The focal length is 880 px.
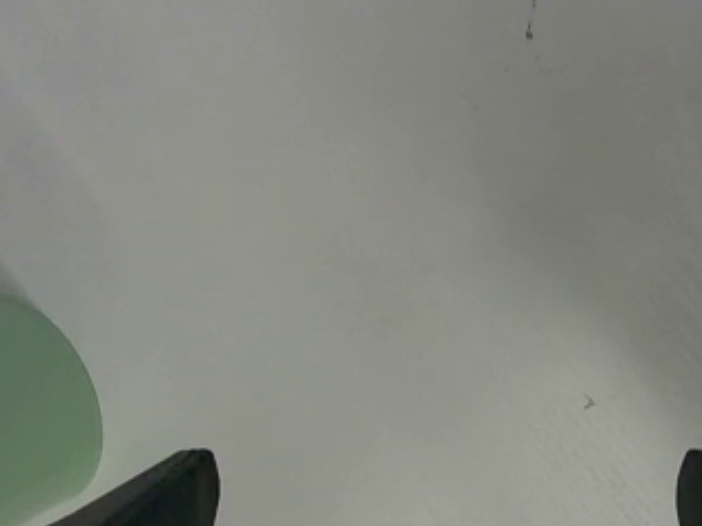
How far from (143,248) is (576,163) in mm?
184

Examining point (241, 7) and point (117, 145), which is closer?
point (241, 7)

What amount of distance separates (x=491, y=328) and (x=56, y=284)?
20.3 centimetres

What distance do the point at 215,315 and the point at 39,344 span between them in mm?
87

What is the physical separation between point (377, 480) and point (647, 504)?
105 mm

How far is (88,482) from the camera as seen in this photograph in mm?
418

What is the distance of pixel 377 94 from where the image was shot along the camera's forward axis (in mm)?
305

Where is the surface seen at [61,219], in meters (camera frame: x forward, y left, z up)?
(0.390, 0.121, 0.017)

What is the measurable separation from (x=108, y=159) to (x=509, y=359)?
183mm

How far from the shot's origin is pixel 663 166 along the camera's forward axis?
26.2 cm

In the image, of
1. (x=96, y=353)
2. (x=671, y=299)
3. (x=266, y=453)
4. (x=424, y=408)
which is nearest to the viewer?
(x=671, y=299)

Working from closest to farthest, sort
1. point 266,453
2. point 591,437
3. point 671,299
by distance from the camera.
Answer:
point 671,299, point 591,437, point 266,453

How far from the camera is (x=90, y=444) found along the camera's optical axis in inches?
15.87

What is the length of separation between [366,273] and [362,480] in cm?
8.4

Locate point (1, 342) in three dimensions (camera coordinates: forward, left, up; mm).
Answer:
(380, 145, -34)

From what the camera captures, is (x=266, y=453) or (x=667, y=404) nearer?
(x=667, y=404)

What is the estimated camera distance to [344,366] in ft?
1.096

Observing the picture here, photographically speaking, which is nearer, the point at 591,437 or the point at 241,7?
the point at 591,437

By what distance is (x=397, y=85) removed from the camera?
0.985 feet

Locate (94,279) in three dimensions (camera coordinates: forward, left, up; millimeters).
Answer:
(388, 108, -8)

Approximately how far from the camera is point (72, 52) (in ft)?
1.207

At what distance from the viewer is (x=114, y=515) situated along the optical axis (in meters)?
0.112

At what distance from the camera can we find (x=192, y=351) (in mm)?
369
